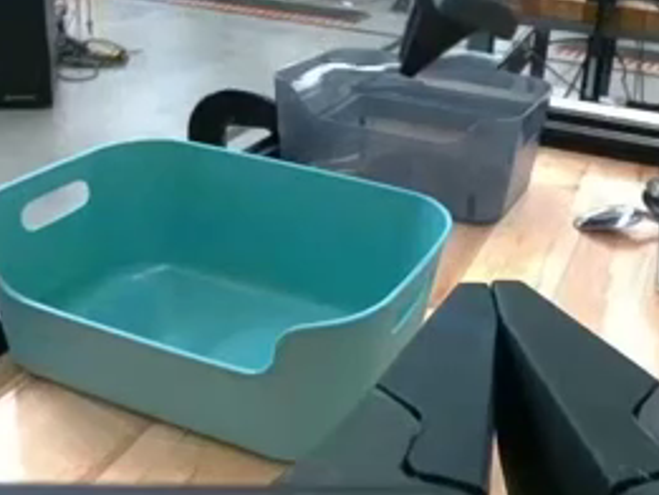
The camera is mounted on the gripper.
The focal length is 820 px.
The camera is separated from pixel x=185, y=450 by 36.6 centimetres.
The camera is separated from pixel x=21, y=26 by 340.0 centimetres.
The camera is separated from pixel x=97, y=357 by 37.6 centimetres.
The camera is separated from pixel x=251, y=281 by 48.6 centimetres.
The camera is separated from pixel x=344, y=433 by 6.7 centimetres.
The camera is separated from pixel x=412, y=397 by 7.2 centimetres.
